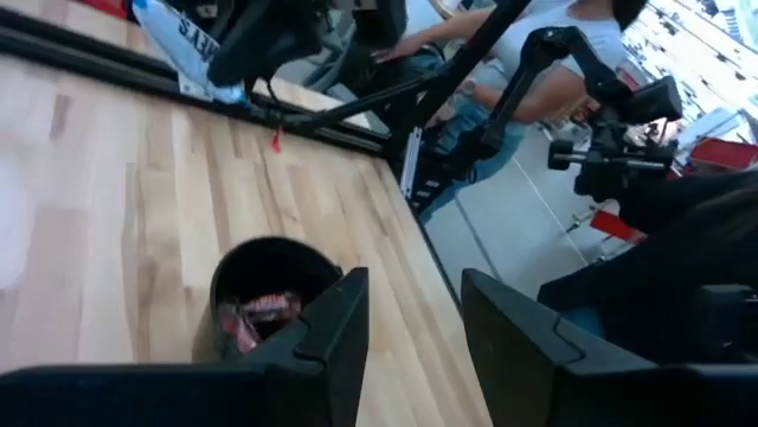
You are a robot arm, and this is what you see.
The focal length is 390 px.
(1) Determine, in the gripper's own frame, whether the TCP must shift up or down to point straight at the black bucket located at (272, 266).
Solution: down
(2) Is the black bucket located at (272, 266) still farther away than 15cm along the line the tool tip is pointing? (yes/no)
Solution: yes
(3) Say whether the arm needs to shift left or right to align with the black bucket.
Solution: left
